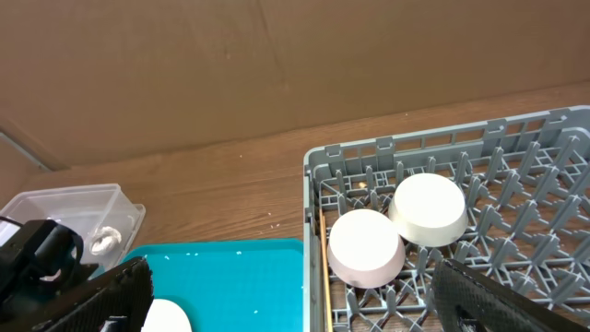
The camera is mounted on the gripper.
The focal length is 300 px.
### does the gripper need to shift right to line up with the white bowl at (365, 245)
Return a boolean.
true

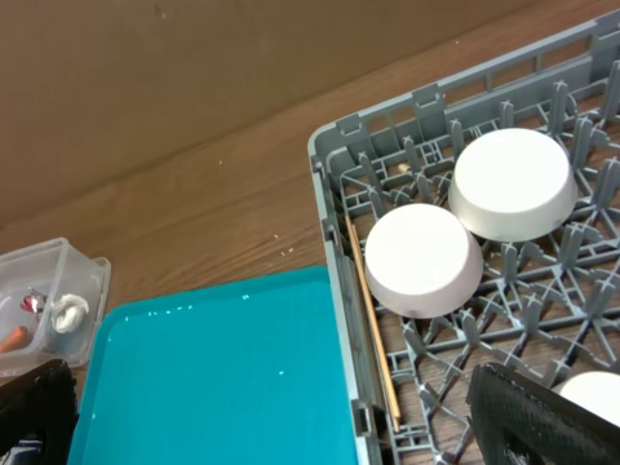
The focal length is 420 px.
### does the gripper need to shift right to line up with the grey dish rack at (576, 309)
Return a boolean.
true

